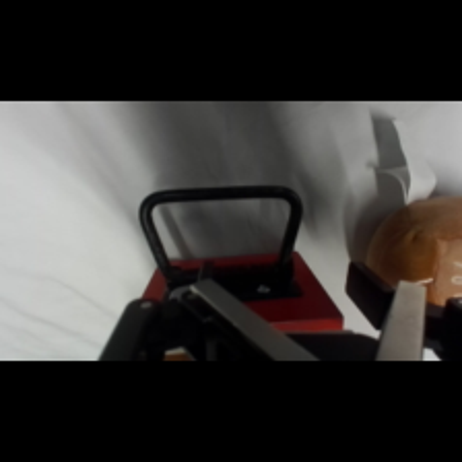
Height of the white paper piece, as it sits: 28 millimetres
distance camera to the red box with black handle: 160 millimetres
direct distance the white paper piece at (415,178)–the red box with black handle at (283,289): 122 millimetres
